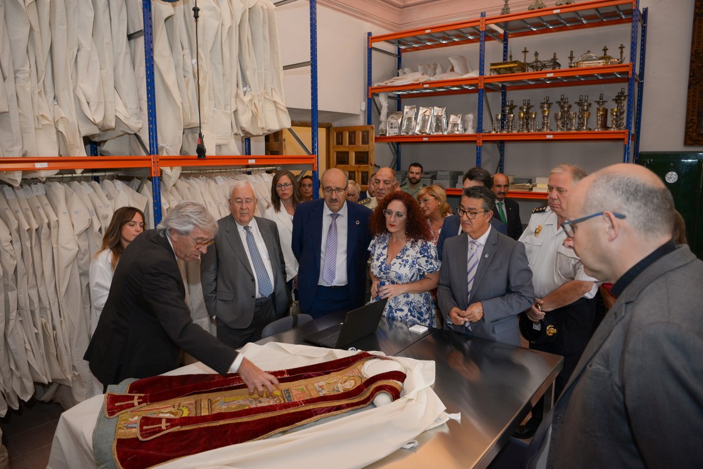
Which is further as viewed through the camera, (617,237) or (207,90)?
(207,90)

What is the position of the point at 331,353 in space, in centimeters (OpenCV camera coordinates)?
(-9, 54, 221)

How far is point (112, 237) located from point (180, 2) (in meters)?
1.73

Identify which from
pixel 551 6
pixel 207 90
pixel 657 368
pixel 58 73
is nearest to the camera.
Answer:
pixel 657 368

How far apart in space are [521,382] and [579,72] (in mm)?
4596

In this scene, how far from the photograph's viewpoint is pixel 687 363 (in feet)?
3.42

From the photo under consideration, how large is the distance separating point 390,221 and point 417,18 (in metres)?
5.73

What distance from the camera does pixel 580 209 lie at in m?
1.27

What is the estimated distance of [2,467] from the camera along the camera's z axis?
9.11 ft

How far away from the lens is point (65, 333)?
313 centimetres

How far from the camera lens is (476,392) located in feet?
6.40

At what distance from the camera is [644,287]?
3.79ft

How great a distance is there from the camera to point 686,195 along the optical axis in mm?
5340

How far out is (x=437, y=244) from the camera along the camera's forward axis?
338cm

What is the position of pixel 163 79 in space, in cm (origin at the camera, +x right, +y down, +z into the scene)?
(-127, -105, 330)

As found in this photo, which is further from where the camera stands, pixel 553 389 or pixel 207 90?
pixel 207 90

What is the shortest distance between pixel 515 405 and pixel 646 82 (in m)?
5.55

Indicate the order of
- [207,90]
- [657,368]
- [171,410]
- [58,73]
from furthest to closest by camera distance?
[207,90]
[58,73]
[171,410]
[657,368]

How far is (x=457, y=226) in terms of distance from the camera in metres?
3.48

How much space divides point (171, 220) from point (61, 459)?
1.00 meters

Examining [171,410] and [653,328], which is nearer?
[653,328]

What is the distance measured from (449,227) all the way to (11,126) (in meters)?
2.74

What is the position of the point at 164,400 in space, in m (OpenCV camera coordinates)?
(-0.70, 0.62, 1.82)
